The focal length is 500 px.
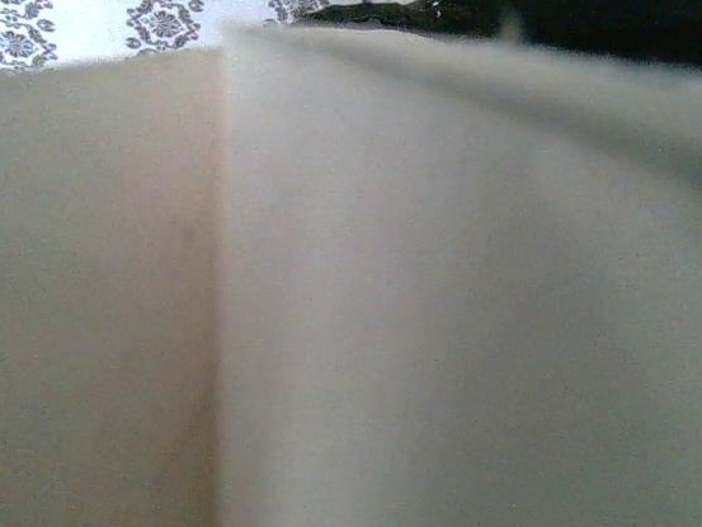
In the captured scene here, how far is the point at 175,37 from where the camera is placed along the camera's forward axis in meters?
0.544

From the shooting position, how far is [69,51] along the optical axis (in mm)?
532

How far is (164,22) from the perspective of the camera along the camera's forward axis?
528 millimetres

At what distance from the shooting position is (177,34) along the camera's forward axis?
54.1cm

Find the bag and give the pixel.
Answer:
[620,12]

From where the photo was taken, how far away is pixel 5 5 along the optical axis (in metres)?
0.483

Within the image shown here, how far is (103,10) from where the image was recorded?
0.504 metres

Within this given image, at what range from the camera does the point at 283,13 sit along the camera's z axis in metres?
0.544
